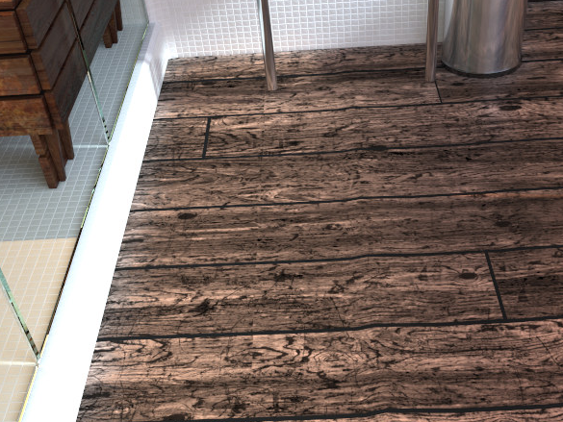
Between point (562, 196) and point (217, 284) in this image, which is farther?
point (562, 196)

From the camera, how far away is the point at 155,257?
1775 millimetres

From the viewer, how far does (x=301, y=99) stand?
228 centimetres

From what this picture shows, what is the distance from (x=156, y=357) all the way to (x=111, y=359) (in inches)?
3.2

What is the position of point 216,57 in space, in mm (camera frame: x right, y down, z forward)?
(-192, -453, 2537)

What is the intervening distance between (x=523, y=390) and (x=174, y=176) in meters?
0.97

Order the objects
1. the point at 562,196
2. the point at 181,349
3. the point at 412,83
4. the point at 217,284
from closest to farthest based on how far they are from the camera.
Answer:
the point at 181,349 → the point at 217,284 → the point at 562,196 → the point at 412,83

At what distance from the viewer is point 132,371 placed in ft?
4.98

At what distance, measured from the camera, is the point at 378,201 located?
1875 mm

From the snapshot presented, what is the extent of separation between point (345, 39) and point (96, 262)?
47.1 inches

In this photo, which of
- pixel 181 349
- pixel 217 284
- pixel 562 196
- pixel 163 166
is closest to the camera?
pixel 181 349

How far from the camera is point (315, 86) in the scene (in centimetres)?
234

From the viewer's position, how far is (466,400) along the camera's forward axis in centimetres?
140

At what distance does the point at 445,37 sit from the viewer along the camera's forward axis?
7.62 feet

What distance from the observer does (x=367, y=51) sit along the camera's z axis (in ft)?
8.18

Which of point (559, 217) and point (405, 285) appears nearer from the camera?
point (405, 285)

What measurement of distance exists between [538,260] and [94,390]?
88 centimetres

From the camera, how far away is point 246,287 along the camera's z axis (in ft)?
5.49

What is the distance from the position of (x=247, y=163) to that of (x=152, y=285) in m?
0.46

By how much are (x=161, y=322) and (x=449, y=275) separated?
565 mm

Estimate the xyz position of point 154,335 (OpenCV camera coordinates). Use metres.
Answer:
(-0.24, 0.23, 1.59)

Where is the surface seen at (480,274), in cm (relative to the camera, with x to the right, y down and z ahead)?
(39, 12, 165)

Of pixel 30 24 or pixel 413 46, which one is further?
pixel 413 46
